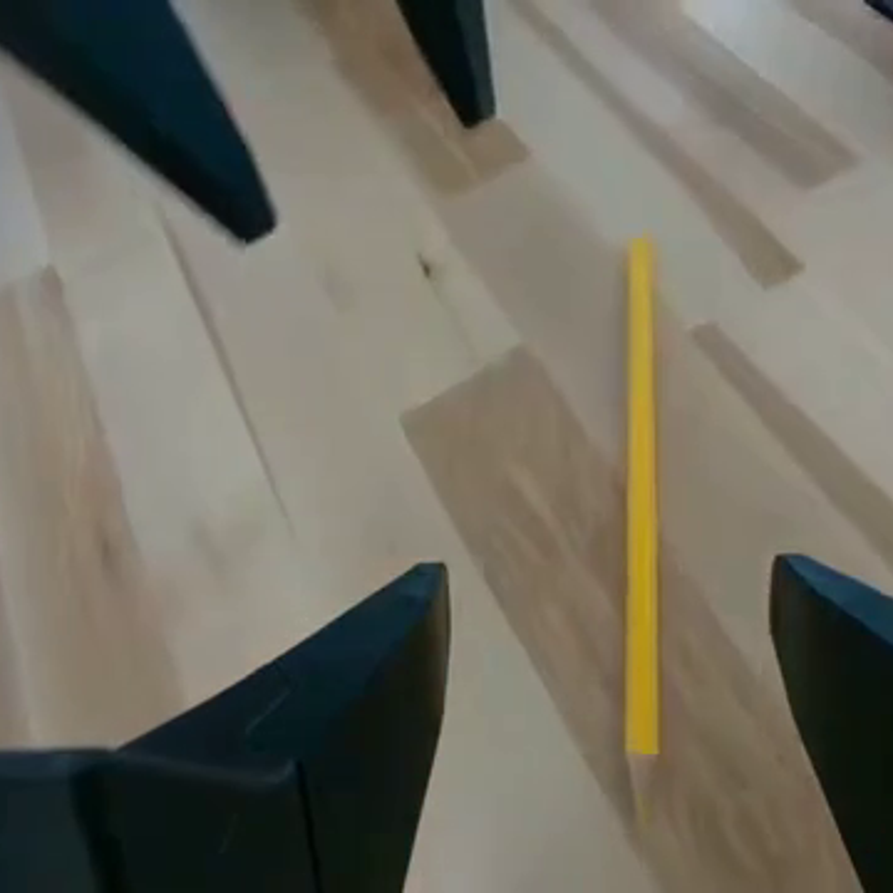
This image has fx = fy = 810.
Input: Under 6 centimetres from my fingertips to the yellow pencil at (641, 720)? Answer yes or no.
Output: no
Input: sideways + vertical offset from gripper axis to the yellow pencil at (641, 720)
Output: 1.6 centimetres right / 6.9 centimetres down
